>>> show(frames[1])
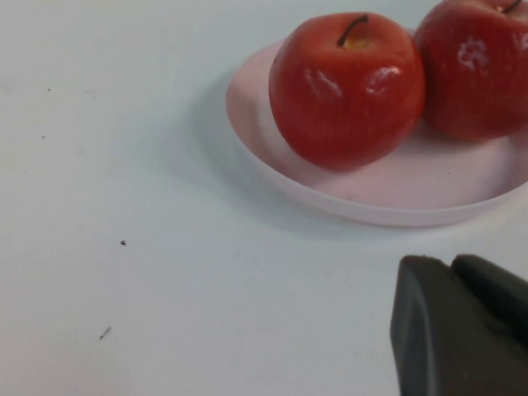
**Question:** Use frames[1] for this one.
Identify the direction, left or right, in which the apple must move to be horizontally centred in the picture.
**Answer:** left

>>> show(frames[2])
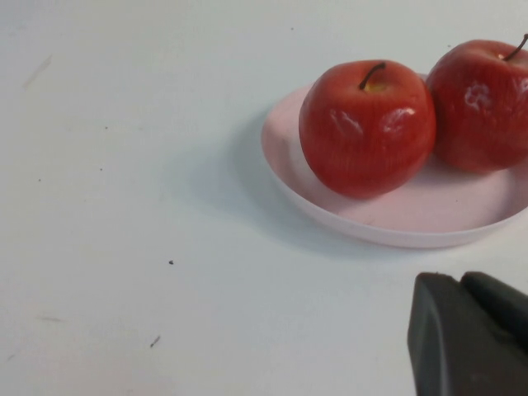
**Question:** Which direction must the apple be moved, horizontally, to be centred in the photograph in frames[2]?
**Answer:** left

